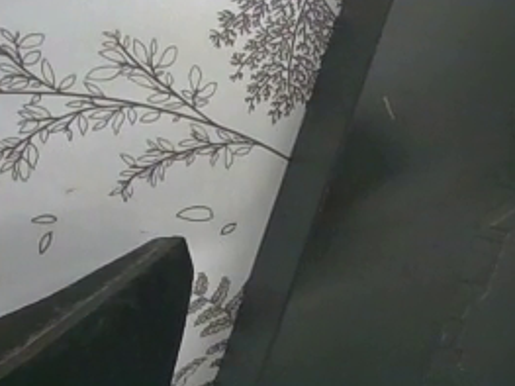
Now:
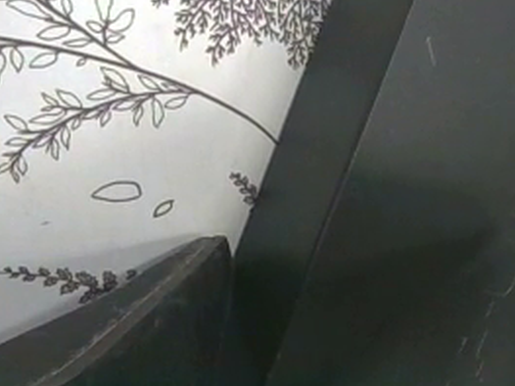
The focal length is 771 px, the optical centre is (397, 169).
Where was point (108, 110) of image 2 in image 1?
[193, 154]
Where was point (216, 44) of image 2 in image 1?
[275, 108]
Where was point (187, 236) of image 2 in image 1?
[245, 250]
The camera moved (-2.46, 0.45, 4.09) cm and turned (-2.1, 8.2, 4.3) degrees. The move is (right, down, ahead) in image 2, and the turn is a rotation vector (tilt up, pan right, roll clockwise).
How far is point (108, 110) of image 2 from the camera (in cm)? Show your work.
In image 1: (193, 154)
Lens distortion: small
Corrected for the turn = (193, 154) rotated by (2.1, -8.2, -4.3) degrees = (68, 145)
Parallax in x = 68 - 108 = -40 px
Pixels from centre = 68 - 397 = -329 px
Depth = (focal length * move right - pixels from centre * move ahead) / parallax = (771 * (-2.46) - (-329) * 4.09) / (-40) = (-1896.66 - (-1345.61)) / (-40) = -551.05 / (-40) = 13.8 cm
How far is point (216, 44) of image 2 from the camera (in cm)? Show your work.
In image 1: (275, 108)
Lens distortion: small
Corrected for the turn = (275, 108) rotated by (2.1, -8.2, -4.3) degrees = (152, 91)
Parallax in x = 152 - 216 = -64 px
Pixels from centre = 152 - 397 = -245 px
Depth = (focal length * move right - pixels from centre * move ahead) / parallax = (771 * (-2.46) - (-245) * 4.09) / (-64) = (-1896.66 - (-1002.05)) / (-64) = -894.61 / (-64) = 14.0 cm
